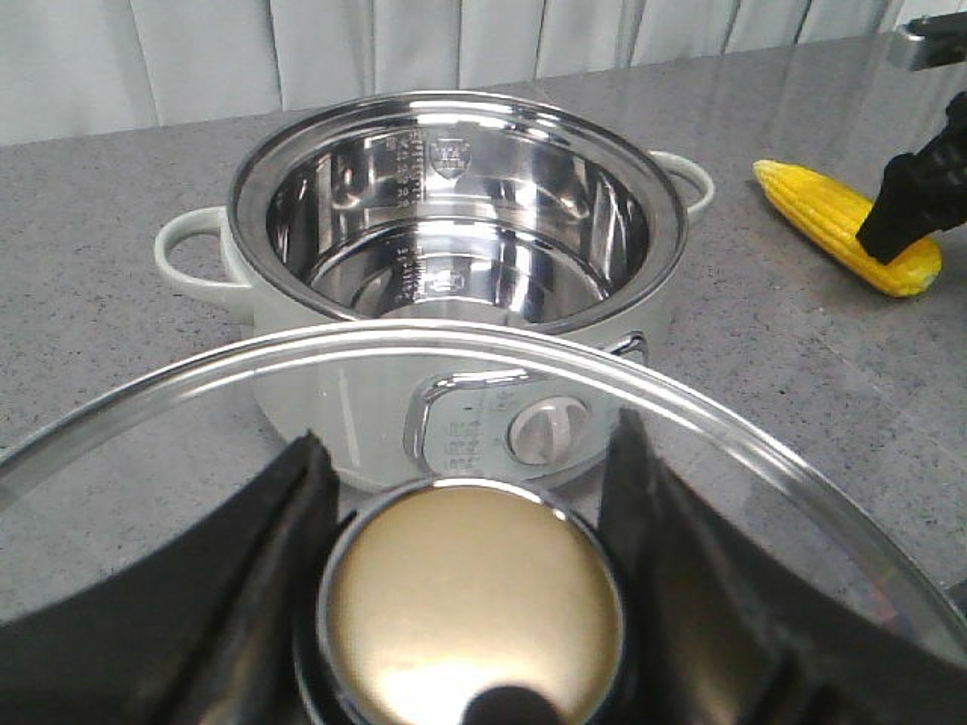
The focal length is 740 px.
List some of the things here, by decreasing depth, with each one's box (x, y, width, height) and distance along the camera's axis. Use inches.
- yellow corn cob: [754, 160, 187, 138]; 23.0 in
- silver metal pot: [156, 92, 557, 255]; 19.5 in

